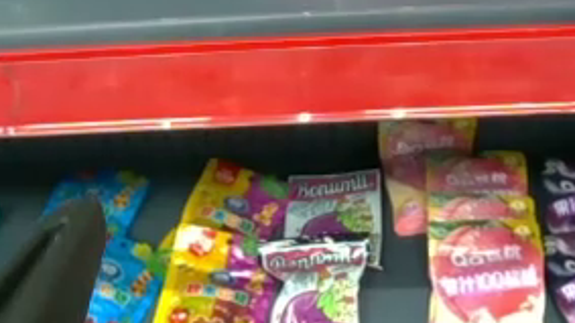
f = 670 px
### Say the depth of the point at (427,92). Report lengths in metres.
roughly 0.315 metres

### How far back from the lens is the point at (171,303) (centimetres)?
roughly 67.0 centimetres

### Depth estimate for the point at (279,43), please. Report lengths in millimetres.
roughly 311 millimetres

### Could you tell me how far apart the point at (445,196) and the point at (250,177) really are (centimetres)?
roughly 22.6 centimetres

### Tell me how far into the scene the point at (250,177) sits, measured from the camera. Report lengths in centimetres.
roughly 78.3 centimetres

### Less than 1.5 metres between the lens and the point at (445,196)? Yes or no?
yes

